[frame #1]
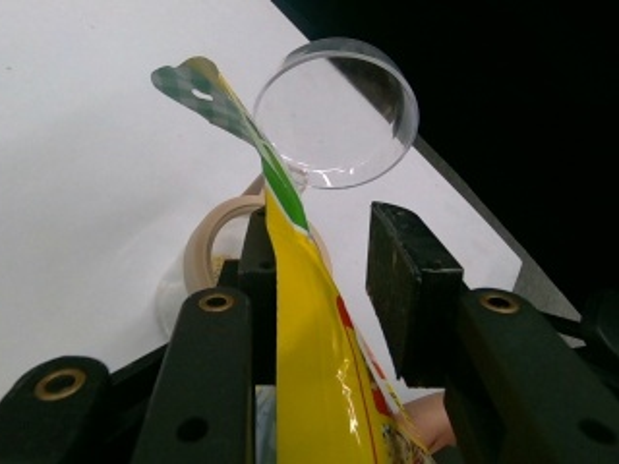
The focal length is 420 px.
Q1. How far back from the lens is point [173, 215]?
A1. Approximately 0.301 m.

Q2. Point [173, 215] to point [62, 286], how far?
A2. Approximately 0.087 m.

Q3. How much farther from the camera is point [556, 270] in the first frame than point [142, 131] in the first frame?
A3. Approximately 0.796 m.

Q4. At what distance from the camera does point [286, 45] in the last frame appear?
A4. Approximately 0.442 m.

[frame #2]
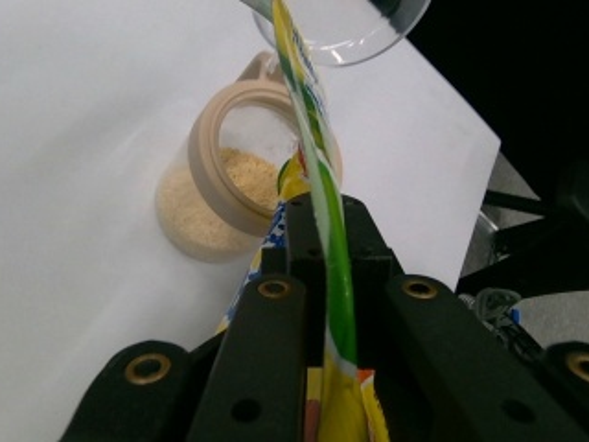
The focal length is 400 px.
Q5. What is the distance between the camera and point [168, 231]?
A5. Approximately 0.240 m.

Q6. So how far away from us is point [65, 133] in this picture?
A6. Approximately 0.235 m.

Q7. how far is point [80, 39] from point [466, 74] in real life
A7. Approximately 0.958 m.

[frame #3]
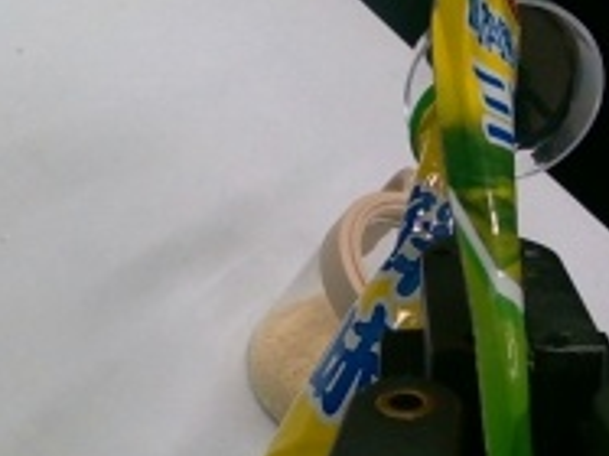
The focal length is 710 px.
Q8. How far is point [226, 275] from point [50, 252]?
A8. Approximately 0.078 m.

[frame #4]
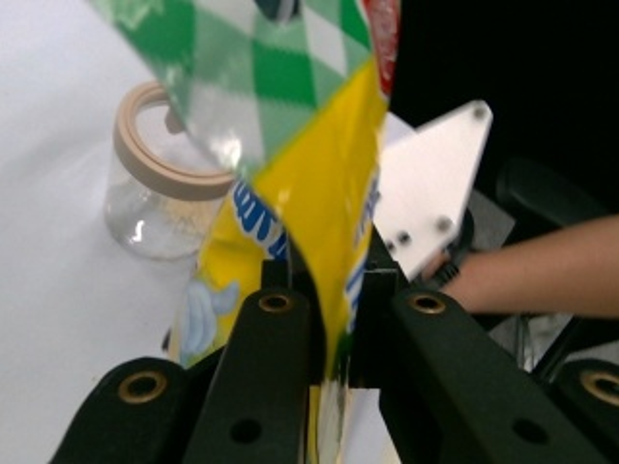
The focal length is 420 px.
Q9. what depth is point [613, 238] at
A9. Approximately 0.335 m.

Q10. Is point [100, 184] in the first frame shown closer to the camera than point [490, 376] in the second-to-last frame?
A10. No.

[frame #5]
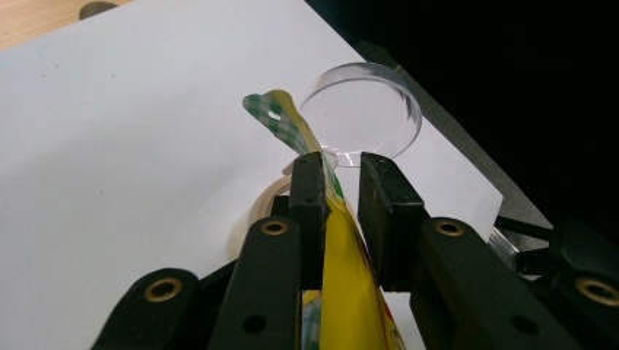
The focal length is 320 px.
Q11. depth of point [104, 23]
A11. Approximately 0.313 m.

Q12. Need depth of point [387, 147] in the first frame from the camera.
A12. Approximately 0.217 m.

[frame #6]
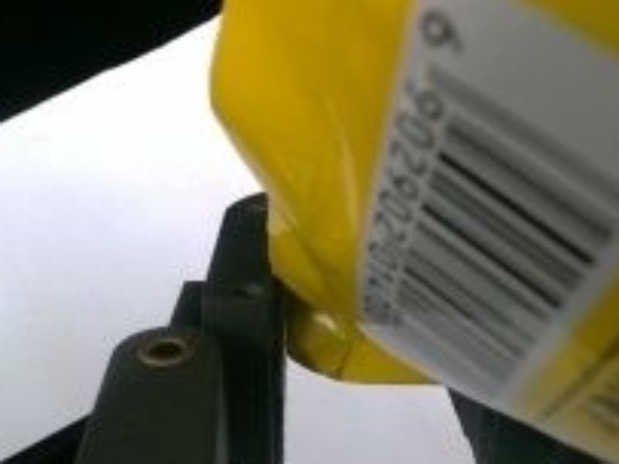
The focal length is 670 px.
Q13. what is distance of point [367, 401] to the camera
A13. Approximately 0.227 m.

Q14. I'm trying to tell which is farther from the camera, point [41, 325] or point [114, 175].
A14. Point [114, 175].

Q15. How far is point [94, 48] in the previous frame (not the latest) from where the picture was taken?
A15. Approximately 0.300 m.

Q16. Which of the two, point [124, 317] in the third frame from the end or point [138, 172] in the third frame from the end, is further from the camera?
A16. Point [124, 317] in the third frame from the end.

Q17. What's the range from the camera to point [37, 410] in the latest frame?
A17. Approximately 0.251 m.

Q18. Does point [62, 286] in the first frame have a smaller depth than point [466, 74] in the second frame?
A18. Yes.

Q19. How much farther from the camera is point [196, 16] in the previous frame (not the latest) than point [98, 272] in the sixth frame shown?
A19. 0.073 m.

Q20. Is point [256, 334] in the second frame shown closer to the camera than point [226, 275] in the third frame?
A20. Yes.

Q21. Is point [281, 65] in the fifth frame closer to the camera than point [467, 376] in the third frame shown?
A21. No.

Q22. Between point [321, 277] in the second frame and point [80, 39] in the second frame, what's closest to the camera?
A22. Point [321, 277] in the second frame.

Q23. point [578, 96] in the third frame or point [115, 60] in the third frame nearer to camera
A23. Point [578, 96] in the third frame.

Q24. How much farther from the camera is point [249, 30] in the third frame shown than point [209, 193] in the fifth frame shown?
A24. 0.187 m.

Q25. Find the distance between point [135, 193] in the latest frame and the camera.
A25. Approximately 0.318 m.

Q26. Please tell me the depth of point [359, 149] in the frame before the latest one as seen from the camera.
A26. Approximately 0.228 m.

